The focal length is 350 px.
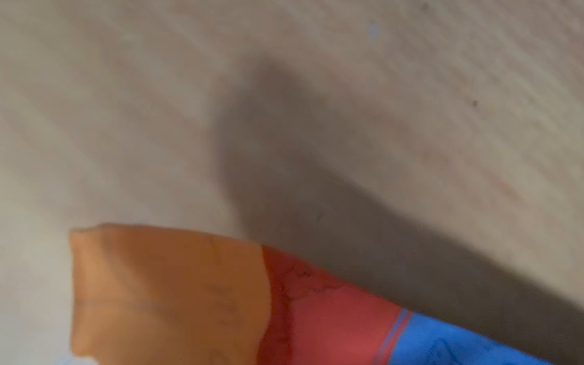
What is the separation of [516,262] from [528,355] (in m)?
0.033

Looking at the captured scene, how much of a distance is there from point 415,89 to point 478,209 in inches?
1.83

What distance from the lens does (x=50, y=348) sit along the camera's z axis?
0.106 metres

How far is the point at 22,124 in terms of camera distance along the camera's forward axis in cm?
10.9

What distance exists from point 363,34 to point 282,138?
0.044 m

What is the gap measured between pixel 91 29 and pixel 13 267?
0.082 metres

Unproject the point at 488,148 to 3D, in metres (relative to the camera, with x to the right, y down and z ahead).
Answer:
(0.069, -0.010, 0.140)

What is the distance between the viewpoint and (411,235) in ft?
0.436

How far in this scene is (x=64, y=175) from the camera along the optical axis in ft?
0.363

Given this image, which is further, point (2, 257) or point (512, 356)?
point (512, 356)

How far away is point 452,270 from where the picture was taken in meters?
0.135

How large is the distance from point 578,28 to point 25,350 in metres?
0.225

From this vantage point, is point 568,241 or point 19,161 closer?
point 19,161

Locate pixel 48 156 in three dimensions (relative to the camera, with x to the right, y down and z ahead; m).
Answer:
(-0.084, -0.009, 0.110)

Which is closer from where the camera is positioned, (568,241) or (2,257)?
(2,257)

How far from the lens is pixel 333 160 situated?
0.423ft

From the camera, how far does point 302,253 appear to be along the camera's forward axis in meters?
0.125

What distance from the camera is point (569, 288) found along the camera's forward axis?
0.143m

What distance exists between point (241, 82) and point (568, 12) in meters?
0.119

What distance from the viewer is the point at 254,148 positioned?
12.4cm

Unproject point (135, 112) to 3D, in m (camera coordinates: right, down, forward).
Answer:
(-0.054, -0.023, 0.116)
